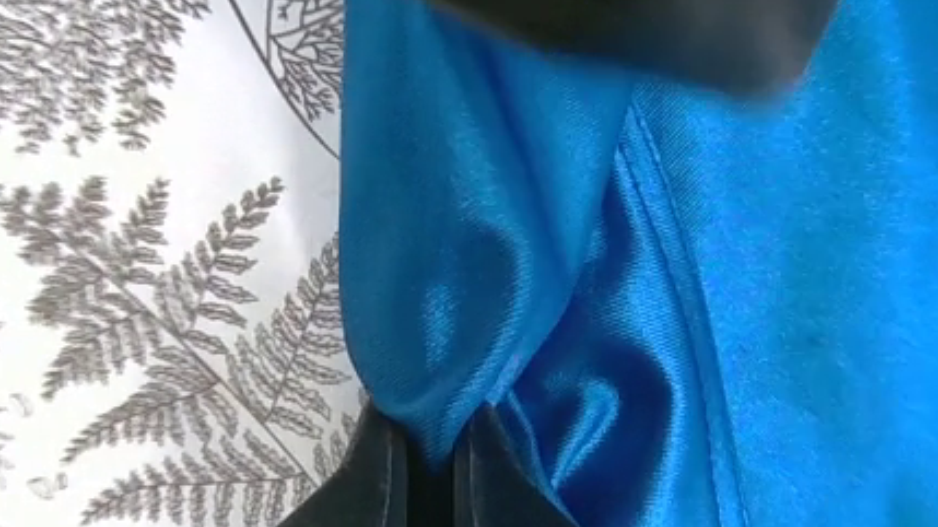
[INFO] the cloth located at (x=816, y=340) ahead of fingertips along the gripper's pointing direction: 10 mm
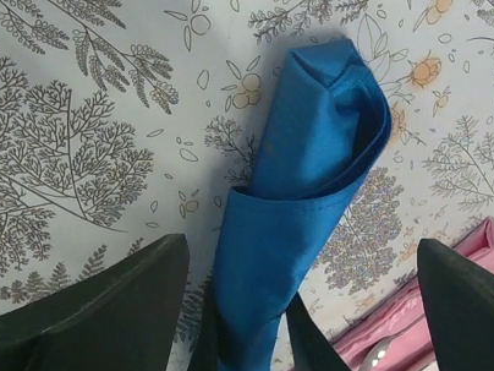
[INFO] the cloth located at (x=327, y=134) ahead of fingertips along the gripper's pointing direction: 71 mm
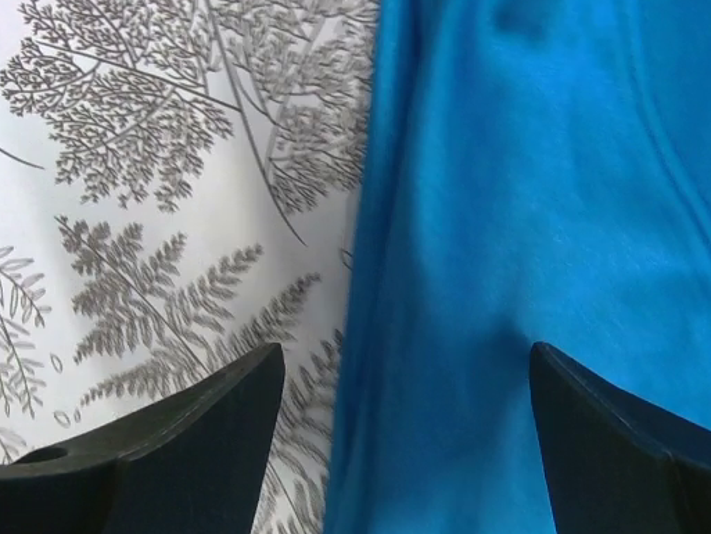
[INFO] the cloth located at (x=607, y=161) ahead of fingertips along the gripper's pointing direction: 45 mm
